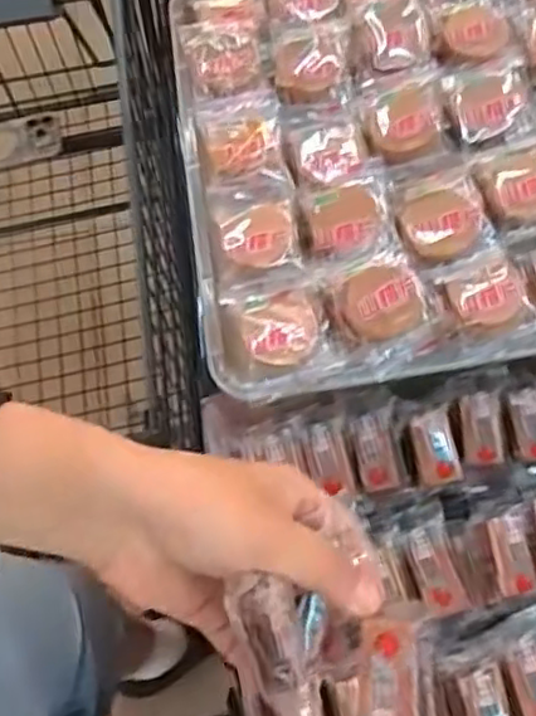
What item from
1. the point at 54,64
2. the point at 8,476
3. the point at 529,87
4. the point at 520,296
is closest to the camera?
the point at 8,476

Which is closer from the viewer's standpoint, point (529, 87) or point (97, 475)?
point (97, 475)

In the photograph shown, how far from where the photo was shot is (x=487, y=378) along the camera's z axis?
17.76 inches

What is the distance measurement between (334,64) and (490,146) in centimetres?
11.4

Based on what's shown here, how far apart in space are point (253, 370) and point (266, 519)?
0.391 feet

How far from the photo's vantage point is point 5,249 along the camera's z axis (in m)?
0.931

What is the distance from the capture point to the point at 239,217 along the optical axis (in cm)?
45.0

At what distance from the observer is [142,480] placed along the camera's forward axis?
0.301 m

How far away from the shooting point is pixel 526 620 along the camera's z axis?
41.9cm

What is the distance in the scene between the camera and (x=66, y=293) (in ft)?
2.965

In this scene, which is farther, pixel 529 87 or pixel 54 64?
pixel 54 64

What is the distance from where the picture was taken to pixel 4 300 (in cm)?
90.3

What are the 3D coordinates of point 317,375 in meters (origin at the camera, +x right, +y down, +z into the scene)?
(0.027, 0.008, 0.417)

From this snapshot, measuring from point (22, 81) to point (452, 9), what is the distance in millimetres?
634

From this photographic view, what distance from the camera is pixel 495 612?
41.7cm

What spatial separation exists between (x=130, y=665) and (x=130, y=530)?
30.86 inches

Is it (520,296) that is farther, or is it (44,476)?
(520,296)

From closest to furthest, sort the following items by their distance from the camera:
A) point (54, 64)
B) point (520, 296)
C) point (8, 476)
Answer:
1. point (8, 476)
2. point (520, 296)
3. point (54, 64)

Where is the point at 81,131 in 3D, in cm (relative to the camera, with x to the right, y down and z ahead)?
(-24.7, -29.9, 98.3)

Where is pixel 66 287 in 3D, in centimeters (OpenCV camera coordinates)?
(-23.8, -8.6, 90.7)

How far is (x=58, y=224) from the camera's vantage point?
0.936m

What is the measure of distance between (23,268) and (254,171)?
1.791 feet

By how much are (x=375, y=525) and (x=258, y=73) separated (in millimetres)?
288
